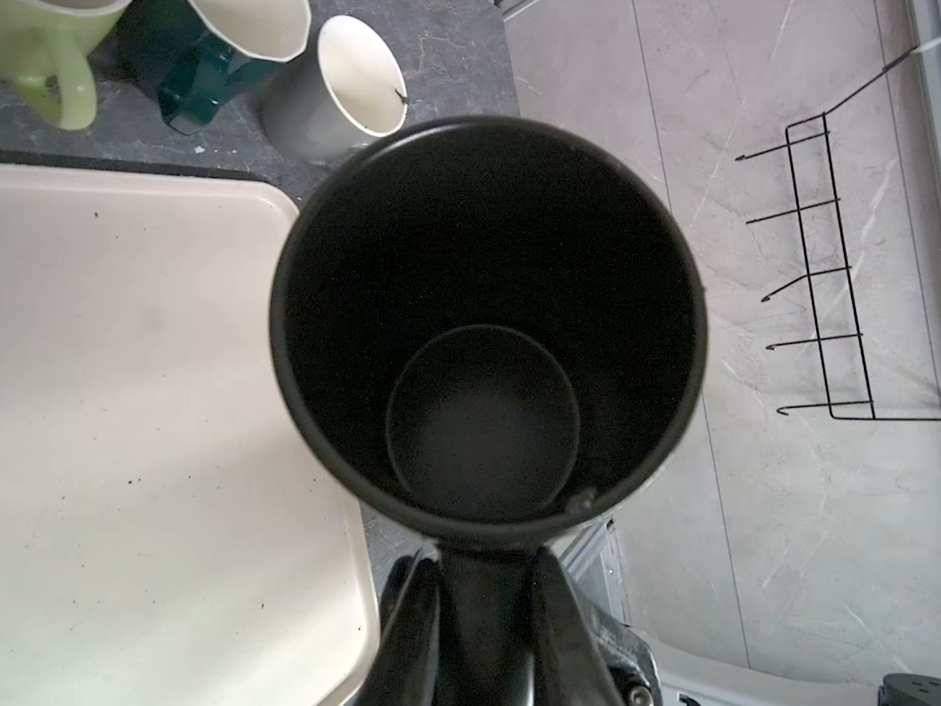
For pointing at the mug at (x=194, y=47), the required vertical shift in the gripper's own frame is up.
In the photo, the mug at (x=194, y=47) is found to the left of the gripper.
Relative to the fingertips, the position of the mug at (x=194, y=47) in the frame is higher.
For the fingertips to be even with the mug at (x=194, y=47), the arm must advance 23.9 centimetres.
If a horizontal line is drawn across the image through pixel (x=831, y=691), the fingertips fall above it.
